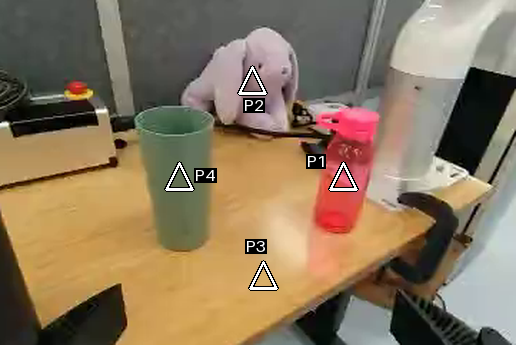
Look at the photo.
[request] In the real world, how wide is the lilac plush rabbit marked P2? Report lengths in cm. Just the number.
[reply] 21.4
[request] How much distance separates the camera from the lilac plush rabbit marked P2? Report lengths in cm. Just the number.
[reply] 67.9
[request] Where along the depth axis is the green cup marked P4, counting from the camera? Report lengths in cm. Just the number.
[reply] 37.4
